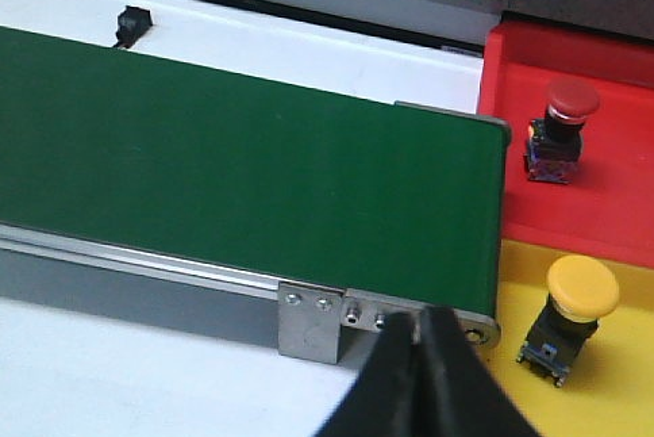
A caption banner slides in from one edge of the photo. From which edge, top or bottom, must it come to cover the yellow cap seen at x=581, y=284 before the red cap seen at x=573, y=100?
Bottom
If someone viewed this photo upside down, would the yellow cap seen at x=581, y=284 look lower than the red cap seen at x=573, y=100 to them?
No
